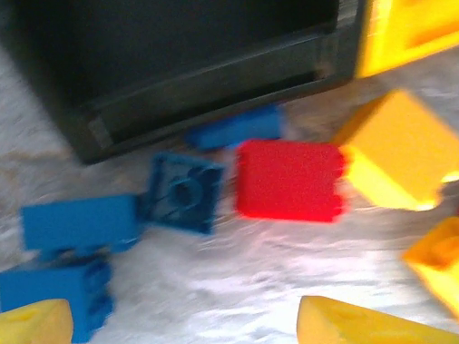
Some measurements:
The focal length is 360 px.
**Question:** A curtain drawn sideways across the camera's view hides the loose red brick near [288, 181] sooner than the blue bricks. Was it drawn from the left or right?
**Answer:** Right

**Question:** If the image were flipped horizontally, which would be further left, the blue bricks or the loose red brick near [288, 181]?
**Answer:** The loose red brick

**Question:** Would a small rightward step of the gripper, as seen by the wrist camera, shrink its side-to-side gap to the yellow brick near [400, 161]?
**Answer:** Yes

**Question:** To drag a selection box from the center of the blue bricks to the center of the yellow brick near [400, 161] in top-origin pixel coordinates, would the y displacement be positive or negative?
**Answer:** Negative

